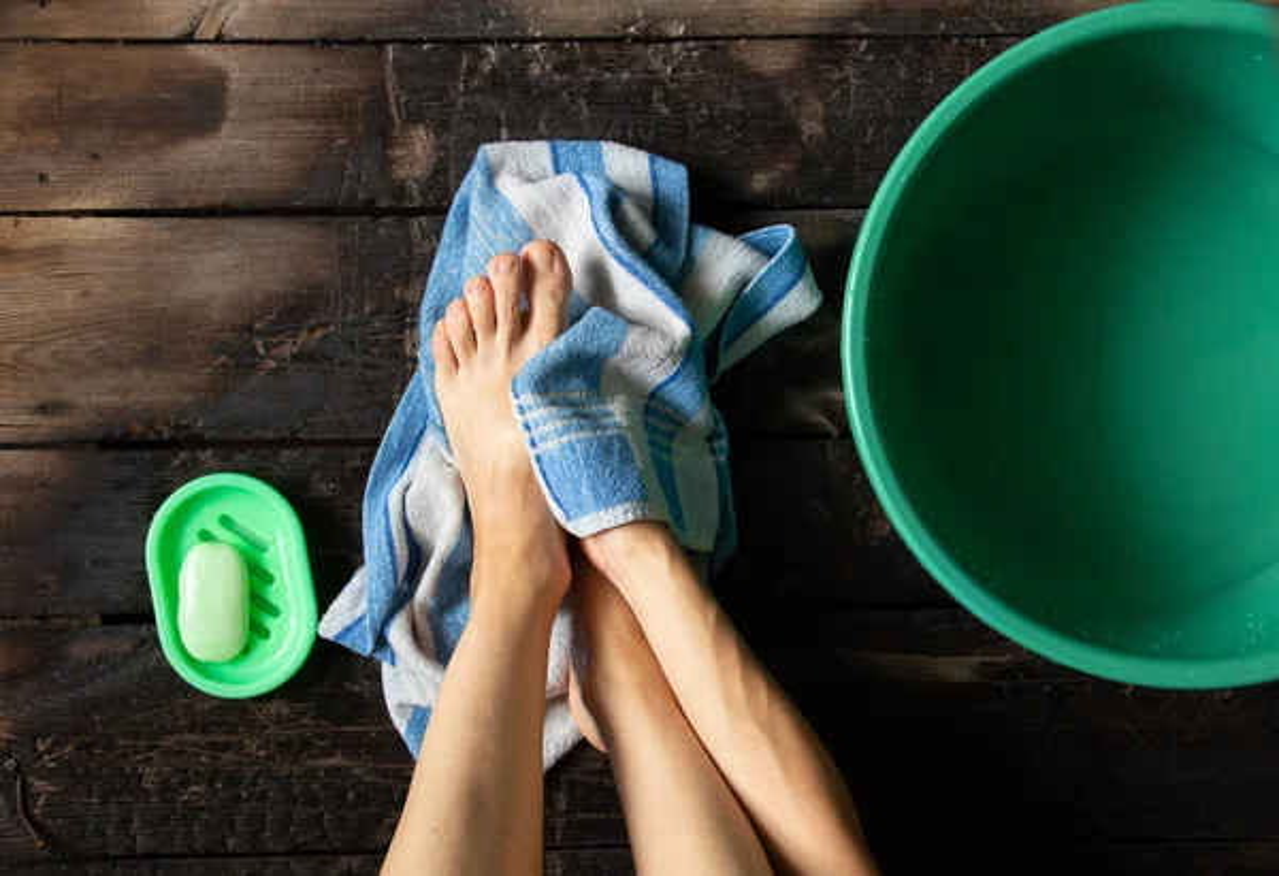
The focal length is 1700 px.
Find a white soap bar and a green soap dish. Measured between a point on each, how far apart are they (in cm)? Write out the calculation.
White soap bar: pixel (214, 602), depth: about 101.7 cm
Green soap dish: pixel (267, 580), depth: about 104.5 cm
Difference across the image: about 2.8 cm
Depth difference = 104.5 - 101.7 = 2.8 cm
Distance = sqrt(difference across the image^2 + depth difference^2) = sqrt(2.8^2 + 2.8^2) = 4.0 cm
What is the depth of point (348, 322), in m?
1.05
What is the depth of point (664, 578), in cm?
96.9
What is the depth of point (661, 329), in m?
1.00
